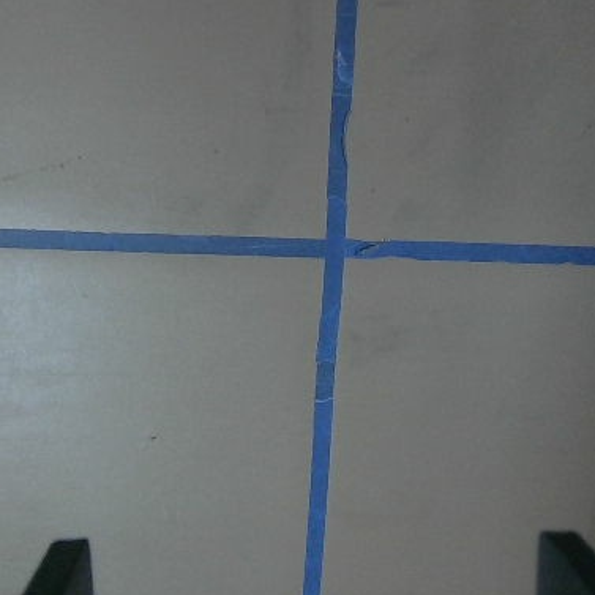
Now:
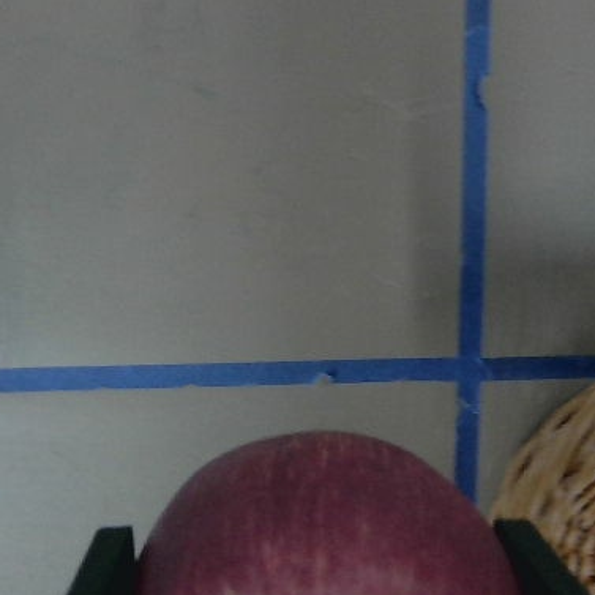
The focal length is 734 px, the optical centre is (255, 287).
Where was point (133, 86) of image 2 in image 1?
[562, 17]
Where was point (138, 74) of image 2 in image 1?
[567, 8]
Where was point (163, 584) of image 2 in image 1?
moved
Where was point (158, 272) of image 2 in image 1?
[558, 170]
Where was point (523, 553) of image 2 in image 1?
on the gripper
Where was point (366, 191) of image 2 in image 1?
out of view
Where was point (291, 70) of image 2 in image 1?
out of view
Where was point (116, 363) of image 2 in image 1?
[513, 242]
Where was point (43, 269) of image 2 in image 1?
[468, 163]
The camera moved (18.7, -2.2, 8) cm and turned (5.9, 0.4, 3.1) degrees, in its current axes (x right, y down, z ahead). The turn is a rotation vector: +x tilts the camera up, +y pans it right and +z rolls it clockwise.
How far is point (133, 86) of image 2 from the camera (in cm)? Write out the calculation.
Same point in image 1: (562, 17)
Lens distortion: small
Corrected for the turn = (562, 17) rotated by (-5.9, -0.4, -3.1) degrees = (534, 85)
Shift in x = 534 - 133 = 401 px
Pixels from centre = 534 - 255 = 279 px
Depth = (focal length · move right - pixels from centre · move ahead) / shift = (734 · 18.7 - 279 · 8) / 401 = (13725.8 - 2232) / 401 = 11493.8 / 401 = 28.7 cm
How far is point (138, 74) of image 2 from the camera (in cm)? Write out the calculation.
Same point in image 1: (567, 8)
Lens distortion: small
Corrected for the turn = (567, 8) rotated by (-5.9, -0.4, -3.1) degrees = (538, 77)
Shift in x = 538 - 138 = 400 px
Pixels from centre = 538 - 255 = 283 px
Depth = (focal length · move right - pixels from centre · move ahead) / shift = (734 · 18.7 - 283 · 8) / 400 = (13725.8 - 2264) / 400 = 11461.8 / 400 = 28.7 cm
